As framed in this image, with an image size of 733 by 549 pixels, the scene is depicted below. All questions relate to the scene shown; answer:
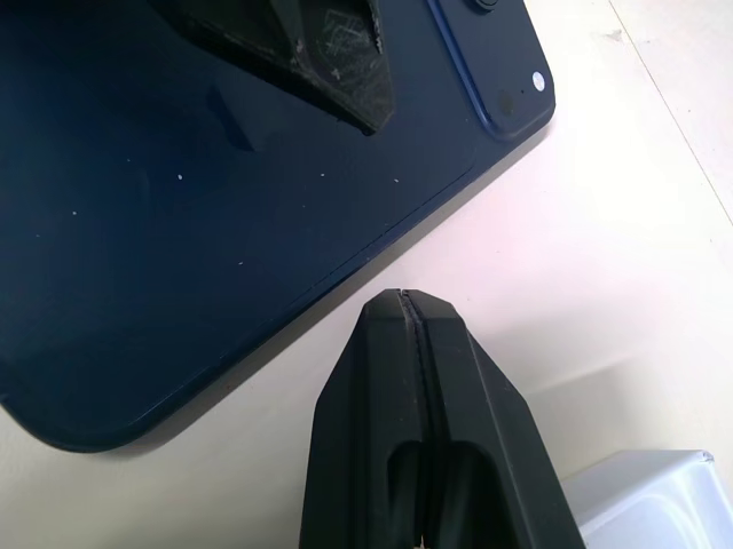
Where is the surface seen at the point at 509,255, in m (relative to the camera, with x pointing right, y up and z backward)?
(0.045, 0.006, -0.137)

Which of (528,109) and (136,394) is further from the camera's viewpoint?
(528,109)

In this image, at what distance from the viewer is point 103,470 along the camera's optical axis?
0.082 meters

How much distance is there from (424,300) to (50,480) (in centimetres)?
7.5

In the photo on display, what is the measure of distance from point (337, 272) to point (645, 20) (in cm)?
21.0

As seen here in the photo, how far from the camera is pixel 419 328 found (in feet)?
0.247

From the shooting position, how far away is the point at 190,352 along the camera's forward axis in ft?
0.282

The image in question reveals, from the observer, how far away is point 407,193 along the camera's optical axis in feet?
0.387

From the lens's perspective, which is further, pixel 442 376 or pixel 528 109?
pixel 528 109

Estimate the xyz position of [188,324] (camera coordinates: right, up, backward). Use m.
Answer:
(-0.033, -0.010, -0.086)

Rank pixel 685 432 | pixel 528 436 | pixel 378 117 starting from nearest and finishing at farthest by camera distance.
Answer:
pixel 528 436 → pixel 378 117 → pixel 685 432

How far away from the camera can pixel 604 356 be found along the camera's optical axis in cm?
14.1

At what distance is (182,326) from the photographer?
86mm

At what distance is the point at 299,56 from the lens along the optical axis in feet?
0.229

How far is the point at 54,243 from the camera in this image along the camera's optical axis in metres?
0.080

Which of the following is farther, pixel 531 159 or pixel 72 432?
pixel 531 159

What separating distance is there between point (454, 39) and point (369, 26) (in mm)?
70

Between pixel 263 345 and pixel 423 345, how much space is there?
3.9 centimetres

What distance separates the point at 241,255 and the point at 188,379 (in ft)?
0.086

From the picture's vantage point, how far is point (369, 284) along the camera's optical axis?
10.8 cm

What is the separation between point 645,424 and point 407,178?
0.105 meters

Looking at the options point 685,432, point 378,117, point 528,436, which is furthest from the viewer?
point 685,432

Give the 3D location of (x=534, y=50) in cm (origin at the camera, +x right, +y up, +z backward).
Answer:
(6.2, 8.0, -15.9)
